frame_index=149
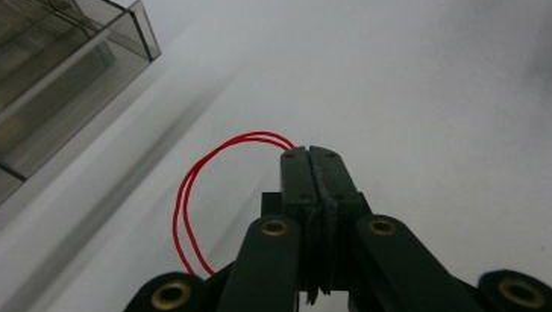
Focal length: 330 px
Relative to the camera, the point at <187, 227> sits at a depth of 15.6 cm.
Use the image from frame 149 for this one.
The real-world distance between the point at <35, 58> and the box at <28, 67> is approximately 0.6 cm.
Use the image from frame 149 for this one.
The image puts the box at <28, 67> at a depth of 16.8 cm.
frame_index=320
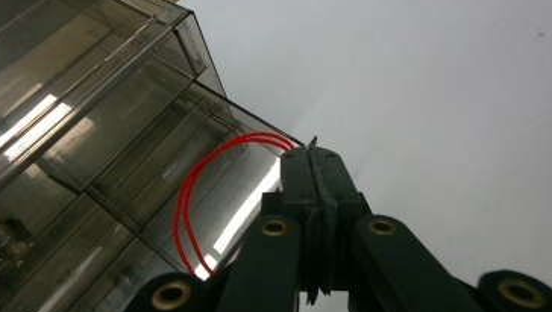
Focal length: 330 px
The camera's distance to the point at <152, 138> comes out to 16.1 cm.
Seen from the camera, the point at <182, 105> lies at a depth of 16.8 cm.
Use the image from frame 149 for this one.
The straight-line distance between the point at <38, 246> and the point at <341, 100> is 17.0 cm.
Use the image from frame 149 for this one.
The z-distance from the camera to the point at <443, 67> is 20.2 cm.
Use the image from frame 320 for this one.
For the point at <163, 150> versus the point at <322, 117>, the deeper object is the point at <322, 117>.
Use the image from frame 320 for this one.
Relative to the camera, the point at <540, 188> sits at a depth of 19.0 cm.
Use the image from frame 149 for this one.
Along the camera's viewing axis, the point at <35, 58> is 16.9 cm out.
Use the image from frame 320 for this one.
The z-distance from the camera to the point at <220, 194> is 21.2 cm.
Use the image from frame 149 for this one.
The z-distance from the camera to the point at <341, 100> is 19.1 cm.
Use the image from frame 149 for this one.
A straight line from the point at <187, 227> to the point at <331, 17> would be 16.9 cm long.
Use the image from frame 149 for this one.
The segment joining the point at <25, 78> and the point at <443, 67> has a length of 23.5 cm.
